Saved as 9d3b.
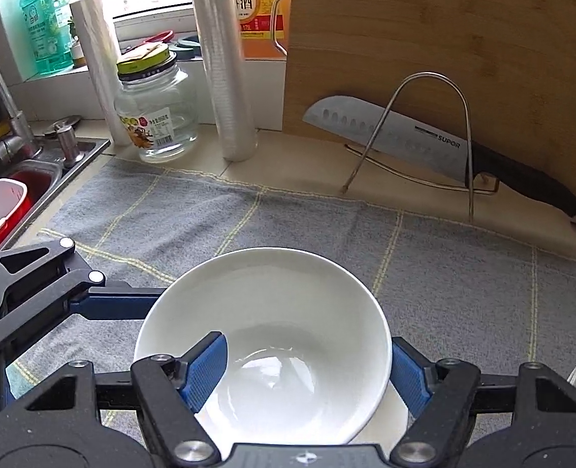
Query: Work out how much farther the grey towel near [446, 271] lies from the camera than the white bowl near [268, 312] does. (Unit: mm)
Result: 156 millimetres.
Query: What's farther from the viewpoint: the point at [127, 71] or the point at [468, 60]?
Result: The point at [127, 71].
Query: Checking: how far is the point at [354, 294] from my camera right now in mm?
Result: 149 millimetres.
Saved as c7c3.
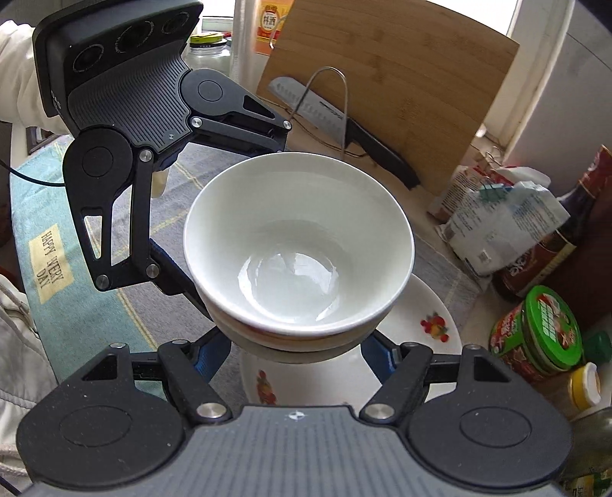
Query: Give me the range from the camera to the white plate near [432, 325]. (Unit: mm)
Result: 230 millimetres.
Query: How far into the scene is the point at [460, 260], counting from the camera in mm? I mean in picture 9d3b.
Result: 329 millimetres.
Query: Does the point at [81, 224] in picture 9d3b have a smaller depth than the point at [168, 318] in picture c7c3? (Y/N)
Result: N.
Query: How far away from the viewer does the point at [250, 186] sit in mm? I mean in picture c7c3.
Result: 143 millimetres.
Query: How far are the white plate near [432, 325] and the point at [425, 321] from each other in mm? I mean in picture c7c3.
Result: 7 millimetres.
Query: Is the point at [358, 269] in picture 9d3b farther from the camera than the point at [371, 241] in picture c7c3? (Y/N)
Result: Y.
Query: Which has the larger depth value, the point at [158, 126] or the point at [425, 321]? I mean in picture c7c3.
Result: The point at [425, 321].
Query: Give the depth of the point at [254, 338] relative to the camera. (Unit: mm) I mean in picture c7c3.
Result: 99 millimetres.
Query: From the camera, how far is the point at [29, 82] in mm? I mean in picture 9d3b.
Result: 648 millimetres.
